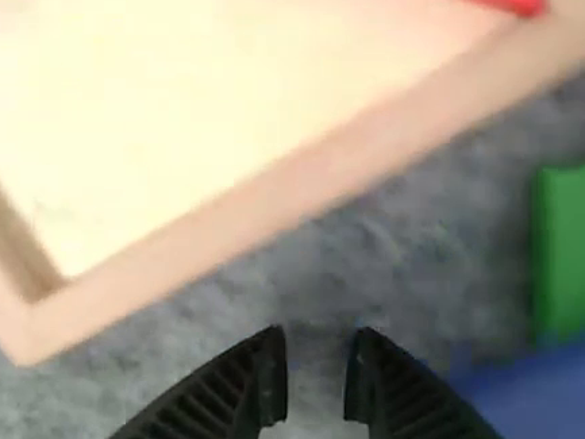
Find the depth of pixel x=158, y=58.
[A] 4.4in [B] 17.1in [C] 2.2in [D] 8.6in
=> [A] 4.4in
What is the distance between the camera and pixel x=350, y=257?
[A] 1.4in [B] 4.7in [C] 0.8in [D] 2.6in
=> [B] 4.7in
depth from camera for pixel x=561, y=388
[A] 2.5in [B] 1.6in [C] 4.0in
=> [C] 4.0in
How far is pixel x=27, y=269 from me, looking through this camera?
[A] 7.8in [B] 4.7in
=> [B] 4.7in
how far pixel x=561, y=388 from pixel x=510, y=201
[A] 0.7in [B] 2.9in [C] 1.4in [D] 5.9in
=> [C] 1.4in
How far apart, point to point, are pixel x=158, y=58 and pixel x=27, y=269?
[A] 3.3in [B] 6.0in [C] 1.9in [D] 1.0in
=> [C] 1.9in
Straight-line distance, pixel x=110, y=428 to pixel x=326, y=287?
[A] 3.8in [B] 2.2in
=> [B] 2.2in
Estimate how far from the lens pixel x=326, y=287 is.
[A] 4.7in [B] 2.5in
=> [A] 4.7in
